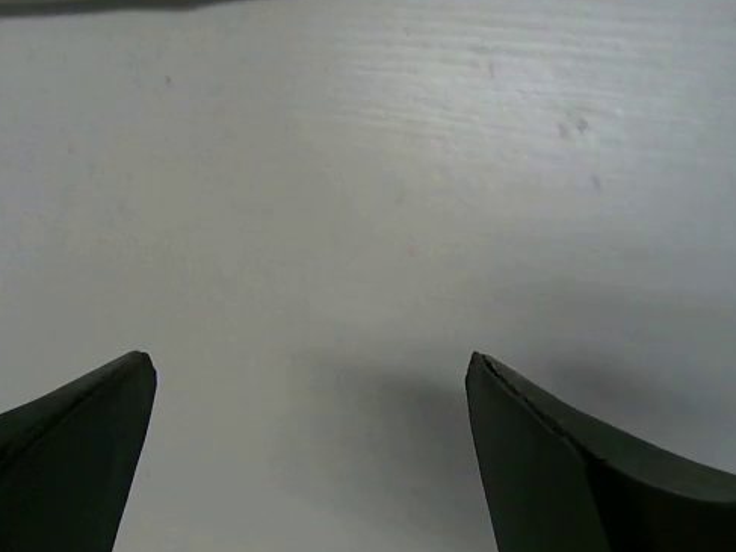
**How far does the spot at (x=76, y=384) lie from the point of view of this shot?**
~11.5 centimeters.

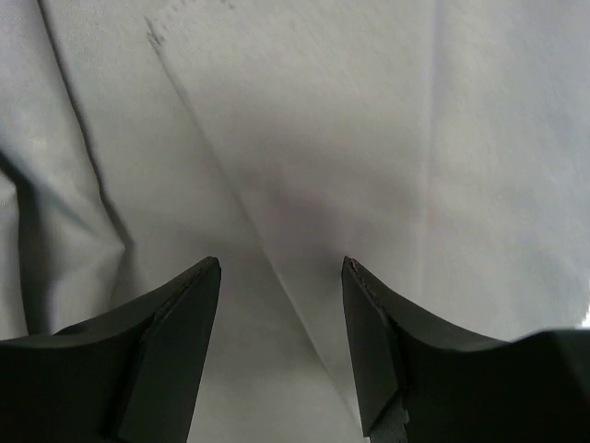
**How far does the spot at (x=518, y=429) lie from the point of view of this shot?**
~3.9 centimeters.

